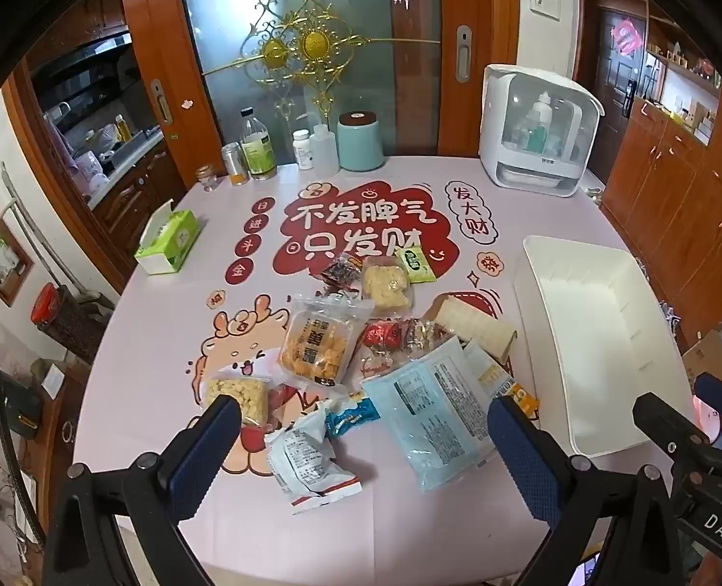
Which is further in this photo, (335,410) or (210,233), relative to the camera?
(210,233)

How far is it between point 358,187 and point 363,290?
31.4 centimetres

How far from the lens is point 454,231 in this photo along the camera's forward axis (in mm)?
522

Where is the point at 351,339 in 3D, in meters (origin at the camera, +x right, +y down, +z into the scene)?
(-0.011, 0.053, 0.341)

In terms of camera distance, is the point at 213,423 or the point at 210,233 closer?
the point at 213,423

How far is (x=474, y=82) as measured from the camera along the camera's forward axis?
1.849 feet

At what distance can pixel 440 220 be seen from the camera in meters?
0.544

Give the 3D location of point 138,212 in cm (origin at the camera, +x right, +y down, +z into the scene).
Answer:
(-120.7, -46.5, 124.7)

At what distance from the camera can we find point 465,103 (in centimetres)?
61.4

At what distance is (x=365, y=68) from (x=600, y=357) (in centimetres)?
77.4

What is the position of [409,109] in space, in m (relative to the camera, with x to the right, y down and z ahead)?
(0.126, -0.486, 0.668)

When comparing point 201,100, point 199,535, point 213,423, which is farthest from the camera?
point 201,100

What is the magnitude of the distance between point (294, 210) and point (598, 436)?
0.672m

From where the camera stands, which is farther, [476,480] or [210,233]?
[210,233]

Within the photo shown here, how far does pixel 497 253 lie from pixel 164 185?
1.814 metres

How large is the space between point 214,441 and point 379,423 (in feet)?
0.903

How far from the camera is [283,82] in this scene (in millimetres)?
593

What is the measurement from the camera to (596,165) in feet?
6.750

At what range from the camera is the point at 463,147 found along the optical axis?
2.347 ft

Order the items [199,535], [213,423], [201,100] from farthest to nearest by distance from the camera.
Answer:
[201,100]
[199,535]
[213,423]

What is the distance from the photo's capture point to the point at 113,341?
424mm

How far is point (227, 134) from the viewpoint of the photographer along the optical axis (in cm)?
68.4

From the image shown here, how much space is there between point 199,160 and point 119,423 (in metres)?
0.725
